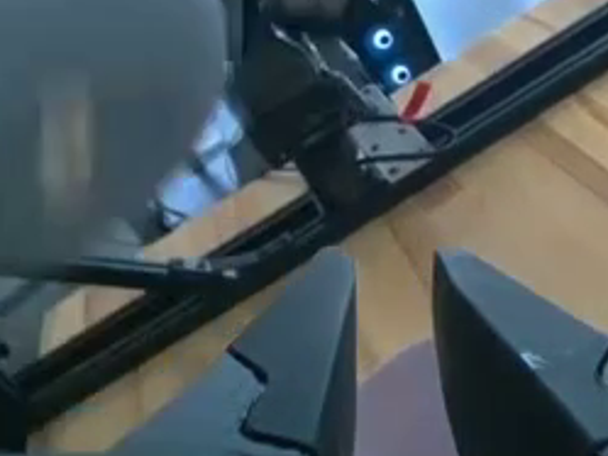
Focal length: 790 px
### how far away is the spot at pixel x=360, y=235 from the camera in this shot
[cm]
From where the picture was taken, the spot at pixel x=360, y=235 is about 70.2 cm away.

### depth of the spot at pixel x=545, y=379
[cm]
The camera sees the spot at pixel x=545, y=379 at a depth of 7.2 cm.

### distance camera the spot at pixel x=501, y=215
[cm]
Along the camera's viewing axis, the spot at pixel x=501, y=215 is 62.4 cm out.

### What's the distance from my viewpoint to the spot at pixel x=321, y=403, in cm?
The spot at pixel x=321, y=403 has a depth from the camera of 6.7 cm.

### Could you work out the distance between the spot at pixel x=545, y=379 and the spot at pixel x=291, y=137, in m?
A string stretched from the spot at pixel x=545, y=379 to the spot at pixel x=291, y=137 would measure 0.600 m.

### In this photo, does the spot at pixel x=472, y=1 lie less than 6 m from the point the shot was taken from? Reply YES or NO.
YES

